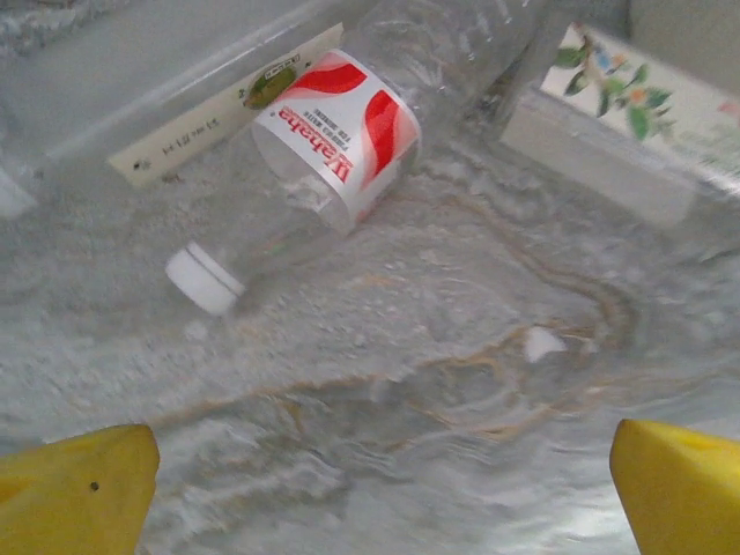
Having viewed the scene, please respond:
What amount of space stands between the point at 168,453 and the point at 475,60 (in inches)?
9.24

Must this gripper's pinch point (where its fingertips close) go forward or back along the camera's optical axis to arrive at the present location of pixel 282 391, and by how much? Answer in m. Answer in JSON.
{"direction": "forward", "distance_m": 0.134}

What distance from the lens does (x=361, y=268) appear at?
24.0 cm

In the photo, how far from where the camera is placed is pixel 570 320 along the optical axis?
24.5 cm

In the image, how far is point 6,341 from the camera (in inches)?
8.64

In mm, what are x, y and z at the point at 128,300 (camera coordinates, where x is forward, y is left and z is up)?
(227, 124, -11)

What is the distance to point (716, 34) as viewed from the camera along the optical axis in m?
0.22

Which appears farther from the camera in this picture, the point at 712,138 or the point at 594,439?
the point at 594,439

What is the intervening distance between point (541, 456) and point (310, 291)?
0.479 feet

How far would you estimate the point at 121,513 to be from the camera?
3.23 inches

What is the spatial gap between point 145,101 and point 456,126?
0.521 ft

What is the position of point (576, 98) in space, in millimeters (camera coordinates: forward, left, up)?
(199, -89, 79)

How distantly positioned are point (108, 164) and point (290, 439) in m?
0.15

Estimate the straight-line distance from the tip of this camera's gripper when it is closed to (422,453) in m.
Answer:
0.15

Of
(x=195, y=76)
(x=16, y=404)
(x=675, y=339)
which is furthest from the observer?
(x=675, y=339)

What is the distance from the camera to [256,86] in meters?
0.21

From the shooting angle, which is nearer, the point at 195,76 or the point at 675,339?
the point at 195,76

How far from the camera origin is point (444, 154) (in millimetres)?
254

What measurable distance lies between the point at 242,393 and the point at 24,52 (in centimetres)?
21.9

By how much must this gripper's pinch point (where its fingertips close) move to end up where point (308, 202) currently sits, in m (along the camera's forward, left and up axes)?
(0.096, 0.029, 0.066)

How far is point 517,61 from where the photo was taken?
10.24 inches

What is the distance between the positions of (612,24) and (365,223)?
0.20 m

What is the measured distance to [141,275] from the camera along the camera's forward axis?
0.754 ft

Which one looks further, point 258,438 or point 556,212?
point 556,212

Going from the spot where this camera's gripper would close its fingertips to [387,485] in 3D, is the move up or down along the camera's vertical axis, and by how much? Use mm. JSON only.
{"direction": "down", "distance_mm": 67}

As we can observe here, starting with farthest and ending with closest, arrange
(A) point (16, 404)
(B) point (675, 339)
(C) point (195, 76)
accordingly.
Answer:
(B) point (675, 339)
(A) point (16, 404)
(C) point (195, 76)

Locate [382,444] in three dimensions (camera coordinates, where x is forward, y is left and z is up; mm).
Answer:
(227, -3, -83)
